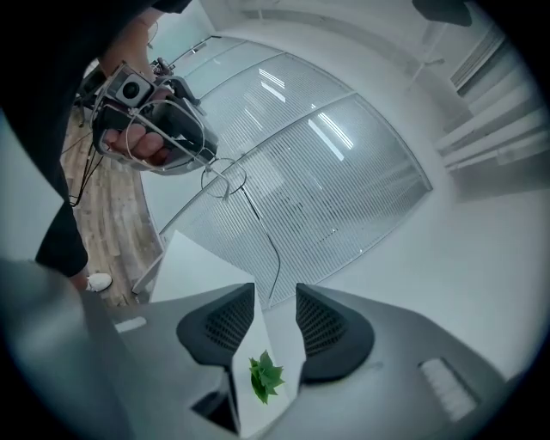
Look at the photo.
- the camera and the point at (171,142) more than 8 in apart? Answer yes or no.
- no
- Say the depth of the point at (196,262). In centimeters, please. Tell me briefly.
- Looking through the camera, the point at (196,262) is about 50.1 cm away.
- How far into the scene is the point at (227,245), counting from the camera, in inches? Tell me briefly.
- The point at (227,245) appears at a camera distance of 34.9 in.
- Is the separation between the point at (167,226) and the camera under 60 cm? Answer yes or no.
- no
